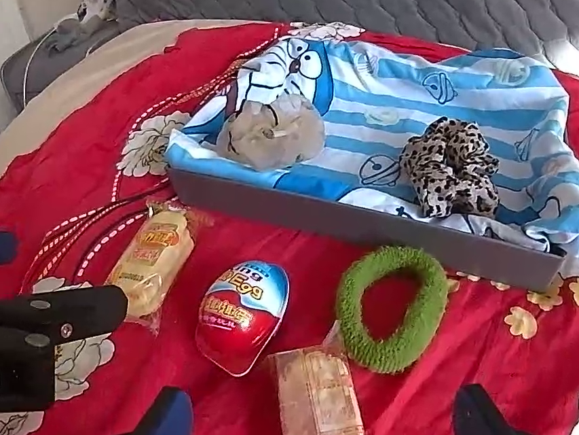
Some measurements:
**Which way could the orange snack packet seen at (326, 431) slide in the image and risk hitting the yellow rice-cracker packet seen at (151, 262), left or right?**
left

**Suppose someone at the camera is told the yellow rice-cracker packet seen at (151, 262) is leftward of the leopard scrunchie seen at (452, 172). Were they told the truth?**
yes

